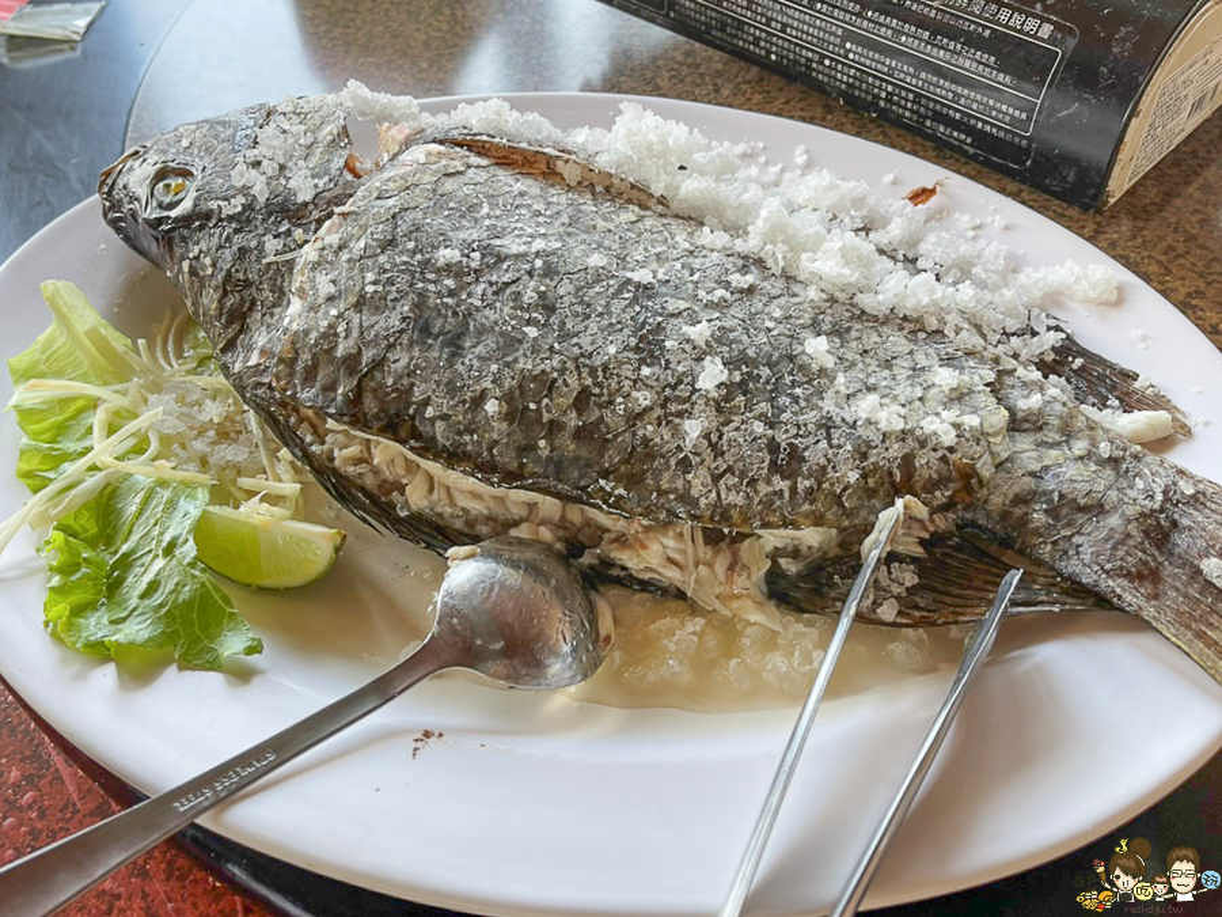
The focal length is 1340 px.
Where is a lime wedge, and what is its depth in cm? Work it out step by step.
Position in the image: (265, 548)
Edge pixels: (196, 538), (334, 557)
Size in the image = sqrt((334 - 196)**2 + (557 - 538)**2) = 139 px
Real size ~ 4.2 cm
Distance from the camera = focal length * real size / size in the image = 1340 * 4.2 / 139 = 40.5 cm
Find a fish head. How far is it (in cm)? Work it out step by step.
Position in the image: (231, 180)
Edge pixels: (106, 220), (350, 141)
Size in the image = sqrt((350 - 106)**2 + (220 - 141)**2) = 256 px
Real size ~ 8.2 cm
Distance from the camera = focal length * real size / size in the image = 1340 * 8.2 / 256 = 42.9 cm
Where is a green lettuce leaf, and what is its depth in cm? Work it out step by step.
Position in the image: (140, 576)
Edge pixels: (64, 516), (246, 655)
Size in the image = sqrt((246 - 64)**2 + (655 - 516)**2) = 229 px
Real size ~ 6.5 cm
Distance from the camera = focal length * real size / size in the image = 1340 * 6.5 / 229 = 38.0 cm
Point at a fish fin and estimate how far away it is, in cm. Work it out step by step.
Position in the image: (936, 587)
Edge pixels: (767, 584), (1112, 606)
Size in the image = sqrt((1112 - 767)**2 + (606 - 584)**2) = 346 px
Real size ~ 9.6 cm
Distance from the camera = focal length * real size / size in the image = 1340 * 9.6 / 346 = 37.2 cm
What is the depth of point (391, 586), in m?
0.426
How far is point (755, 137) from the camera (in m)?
0.507
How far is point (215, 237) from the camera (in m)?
0.419
